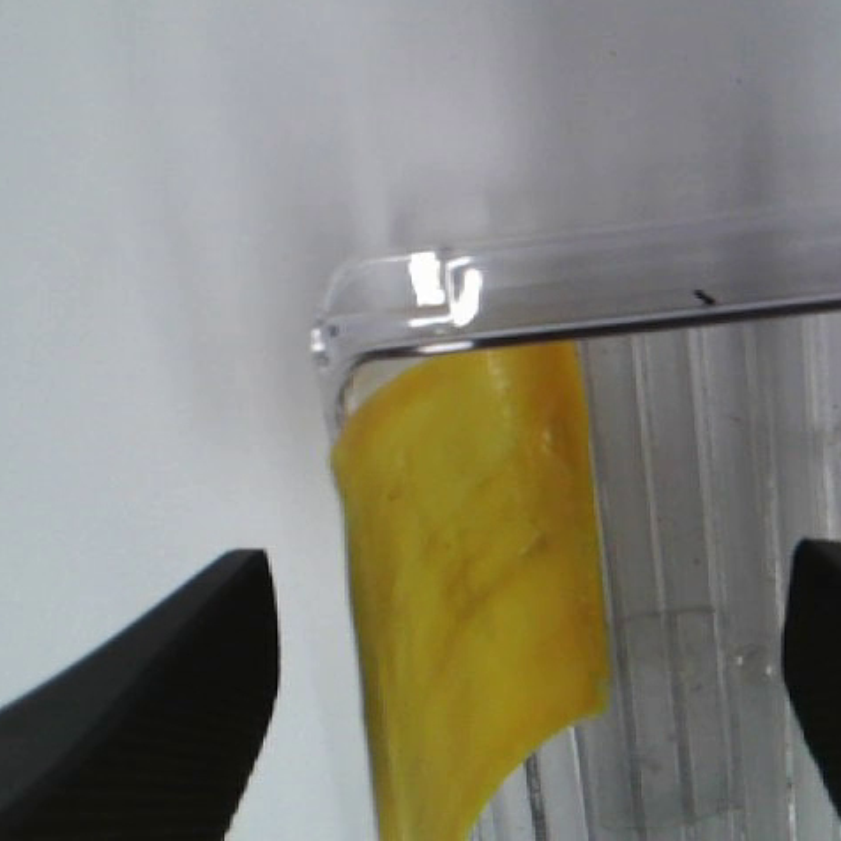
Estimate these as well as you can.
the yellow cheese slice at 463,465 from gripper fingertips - 4.2 centimetres
